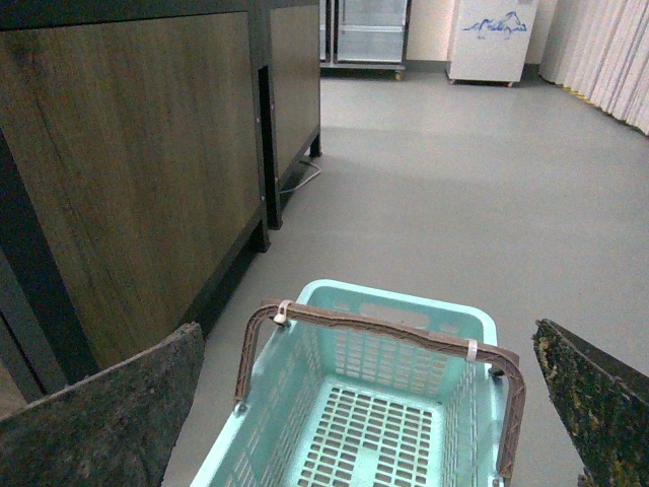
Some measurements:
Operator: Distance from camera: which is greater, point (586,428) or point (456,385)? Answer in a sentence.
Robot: Between point (586,428) and point (456,385), the object deeper in the scene is point (456,385).
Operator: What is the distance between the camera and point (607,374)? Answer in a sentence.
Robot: Point (607,374) appears at a camera distance of 7.6 cm.
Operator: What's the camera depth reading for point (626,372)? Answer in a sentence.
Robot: Point (626,372) sits 7.7 cm from the camera.
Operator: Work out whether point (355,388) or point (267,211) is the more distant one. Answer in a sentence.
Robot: Looking at point (355,388) and point (267,211), the one further back is point (267,211).
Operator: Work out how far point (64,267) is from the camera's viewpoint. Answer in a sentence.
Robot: Point (64,267) lies at roughly 42.7 cm from the camera.
